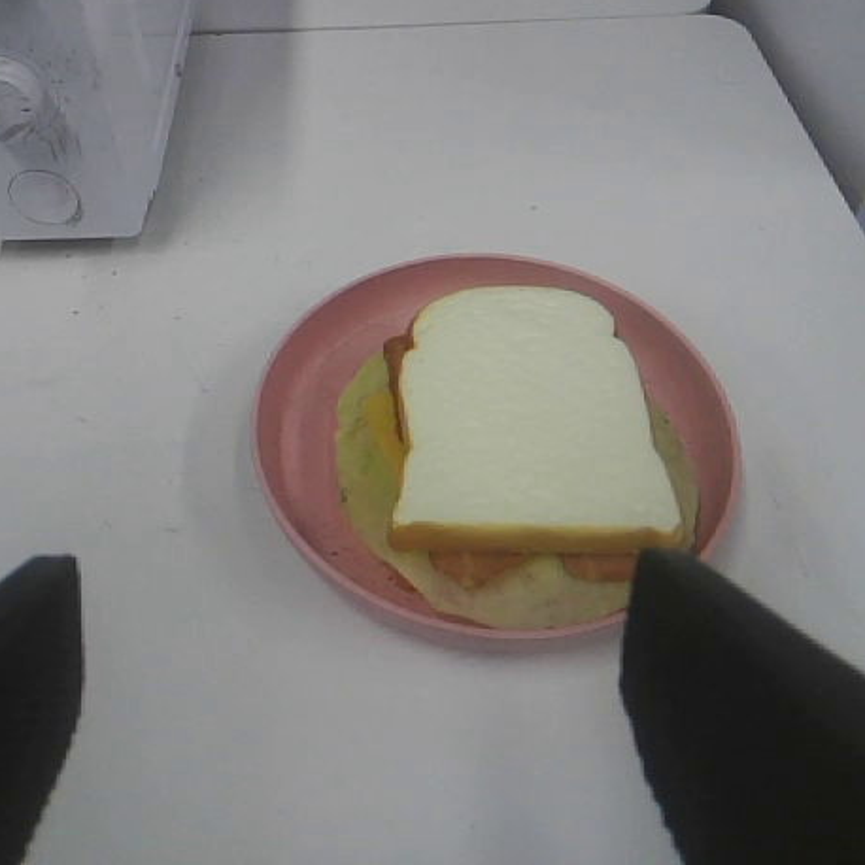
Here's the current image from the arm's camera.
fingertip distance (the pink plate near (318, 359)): 14 inches
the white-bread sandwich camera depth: 15 inches
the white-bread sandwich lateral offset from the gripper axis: right: 3 inches
